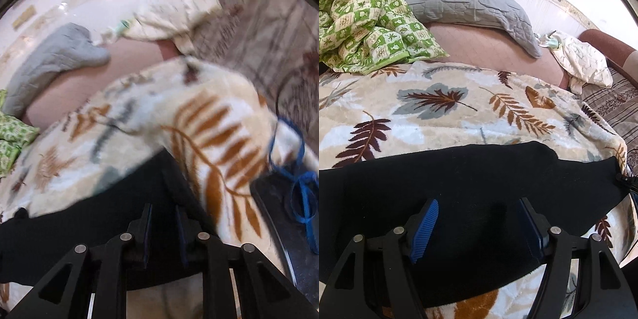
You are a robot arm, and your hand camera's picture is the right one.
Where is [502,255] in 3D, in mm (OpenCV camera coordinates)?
(21, 80, 107)

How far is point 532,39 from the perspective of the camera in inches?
15.85

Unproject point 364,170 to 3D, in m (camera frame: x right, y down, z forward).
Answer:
(-0.105, 0.010, 0.110)

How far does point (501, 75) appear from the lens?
0.432 meters

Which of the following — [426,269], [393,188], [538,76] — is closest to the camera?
[426,269]

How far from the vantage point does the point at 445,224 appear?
0.111 meters

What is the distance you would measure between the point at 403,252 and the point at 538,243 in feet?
0.228

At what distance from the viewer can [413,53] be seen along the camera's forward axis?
32.8 centimetres

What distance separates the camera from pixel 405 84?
26.8cm

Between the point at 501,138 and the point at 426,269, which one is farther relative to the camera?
the point at 501,138

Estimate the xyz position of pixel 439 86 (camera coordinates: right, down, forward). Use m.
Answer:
(-0.085, -0.159, 0.293)

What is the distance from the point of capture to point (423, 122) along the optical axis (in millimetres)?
208

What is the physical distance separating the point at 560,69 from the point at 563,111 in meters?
0.347

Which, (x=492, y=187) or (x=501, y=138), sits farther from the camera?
(x=501, y=138)

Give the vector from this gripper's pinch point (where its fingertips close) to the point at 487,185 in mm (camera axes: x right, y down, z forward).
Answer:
(10, -11, 10)

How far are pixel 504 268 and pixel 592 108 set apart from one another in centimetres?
73.7

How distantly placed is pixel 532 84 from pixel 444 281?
0.573 meters

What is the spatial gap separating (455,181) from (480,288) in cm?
9.9

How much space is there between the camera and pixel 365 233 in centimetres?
8.6

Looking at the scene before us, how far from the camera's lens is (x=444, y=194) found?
12.5 centimetres

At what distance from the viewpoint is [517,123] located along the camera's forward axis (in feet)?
0.929

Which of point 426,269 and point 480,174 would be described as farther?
point 480,174

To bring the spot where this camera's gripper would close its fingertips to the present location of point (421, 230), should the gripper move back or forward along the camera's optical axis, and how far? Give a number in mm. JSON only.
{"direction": "back", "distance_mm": 53}

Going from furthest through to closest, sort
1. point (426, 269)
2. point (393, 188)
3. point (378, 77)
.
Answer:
point (378, 77), point (393, 188), point (426, 269)

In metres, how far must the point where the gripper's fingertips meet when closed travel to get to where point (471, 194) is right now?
0.007

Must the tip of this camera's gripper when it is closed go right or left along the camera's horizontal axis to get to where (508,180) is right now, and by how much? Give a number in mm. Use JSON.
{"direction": "right", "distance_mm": 32}

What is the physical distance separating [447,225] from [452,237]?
10 millimetres
